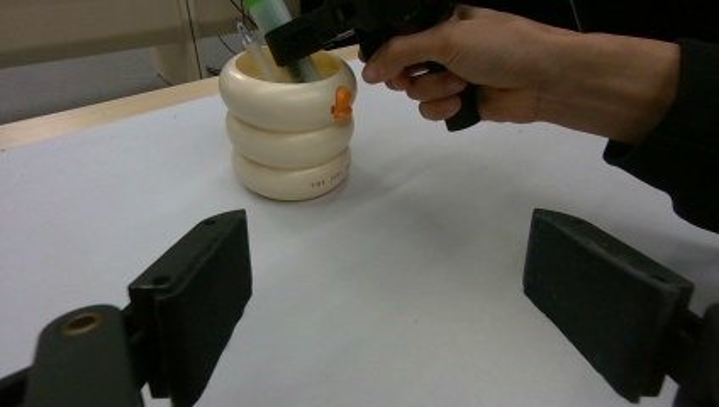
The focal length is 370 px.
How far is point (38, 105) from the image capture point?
1.70 meters

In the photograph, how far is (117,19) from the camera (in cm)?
136.5

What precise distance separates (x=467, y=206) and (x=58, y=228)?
1.039 feet

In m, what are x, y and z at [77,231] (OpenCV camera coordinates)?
(-0.203, 0.020, 0.262)

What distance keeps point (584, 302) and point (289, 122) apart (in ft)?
0.70

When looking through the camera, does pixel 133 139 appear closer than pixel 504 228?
No

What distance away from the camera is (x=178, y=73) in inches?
69.61

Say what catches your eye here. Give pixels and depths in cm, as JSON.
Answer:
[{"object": "holder", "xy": [289, 134], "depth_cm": 26.2}]

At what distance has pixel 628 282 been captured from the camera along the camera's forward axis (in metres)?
0.07

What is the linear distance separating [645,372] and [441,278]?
19.1 cm

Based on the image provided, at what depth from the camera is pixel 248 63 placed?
0.921 ft

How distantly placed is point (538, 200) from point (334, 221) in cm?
18.8

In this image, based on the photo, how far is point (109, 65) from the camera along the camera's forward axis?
6.824 ft

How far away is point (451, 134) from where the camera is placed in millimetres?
413

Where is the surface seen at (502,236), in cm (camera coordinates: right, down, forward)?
(11.5, 2.6, 29.5)

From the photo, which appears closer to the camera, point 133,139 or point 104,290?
point 104,290

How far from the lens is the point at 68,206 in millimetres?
281

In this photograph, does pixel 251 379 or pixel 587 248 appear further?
pixel 251 379
